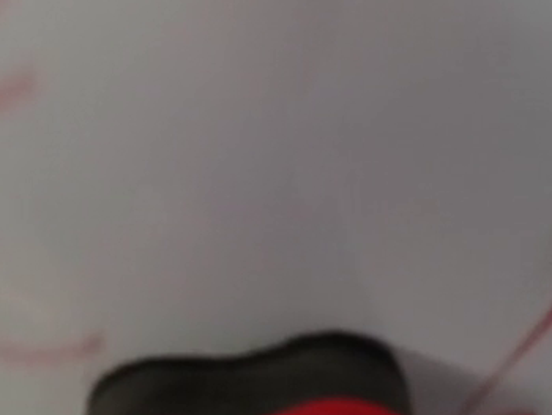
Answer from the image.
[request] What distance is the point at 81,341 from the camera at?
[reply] 8.8 centimetres
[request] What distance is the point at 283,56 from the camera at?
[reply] 7.3 centimetres
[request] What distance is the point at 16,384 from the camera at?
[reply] 9.1 centimetres
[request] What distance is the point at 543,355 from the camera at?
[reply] 10.0 centimetres
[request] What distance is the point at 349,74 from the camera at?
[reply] 7.5 centimetres
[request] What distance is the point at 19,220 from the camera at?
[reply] 7.9 centimetres
